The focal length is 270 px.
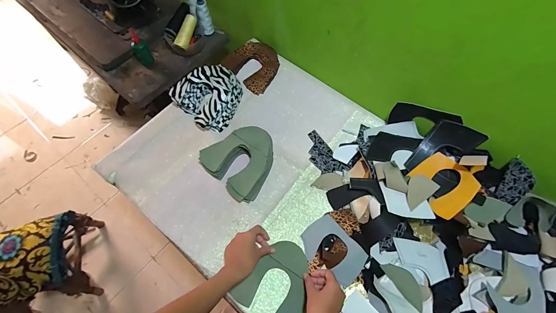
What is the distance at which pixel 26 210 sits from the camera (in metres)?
1.39

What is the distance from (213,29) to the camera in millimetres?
908

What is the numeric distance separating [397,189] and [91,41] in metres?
1.01

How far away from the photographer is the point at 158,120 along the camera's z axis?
0.76m

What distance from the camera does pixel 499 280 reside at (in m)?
0.54

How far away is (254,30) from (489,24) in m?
0.61

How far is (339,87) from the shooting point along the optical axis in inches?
31.33

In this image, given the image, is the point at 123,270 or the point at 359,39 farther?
the point at 123,270

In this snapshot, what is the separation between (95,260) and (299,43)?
1.34 meters

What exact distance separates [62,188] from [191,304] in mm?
1441

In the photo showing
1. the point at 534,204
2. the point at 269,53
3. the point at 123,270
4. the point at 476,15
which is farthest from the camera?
the point at 123,270

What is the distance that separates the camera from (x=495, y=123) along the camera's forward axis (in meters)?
0.57

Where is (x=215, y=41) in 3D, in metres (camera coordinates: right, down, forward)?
(-0.210, -0.385, 0.905)

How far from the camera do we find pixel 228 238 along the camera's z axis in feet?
2.08

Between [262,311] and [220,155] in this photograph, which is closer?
[262,311]

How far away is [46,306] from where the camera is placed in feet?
3.79

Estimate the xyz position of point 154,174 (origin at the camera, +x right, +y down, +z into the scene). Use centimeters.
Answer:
(-32.2, 4.6, 70.6)

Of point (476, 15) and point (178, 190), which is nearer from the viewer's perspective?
point (476, 15)

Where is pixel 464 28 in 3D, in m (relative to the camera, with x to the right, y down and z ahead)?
(0.360, -0.248, 0.525)

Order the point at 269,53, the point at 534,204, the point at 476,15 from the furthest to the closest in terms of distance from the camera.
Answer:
the point at 269,53, the point at 534,204, the point at 476,15

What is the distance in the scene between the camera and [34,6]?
91.4 cm

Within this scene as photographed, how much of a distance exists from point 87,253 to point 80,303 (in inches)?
8.33

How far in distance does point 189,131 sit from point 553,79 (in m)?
0.78
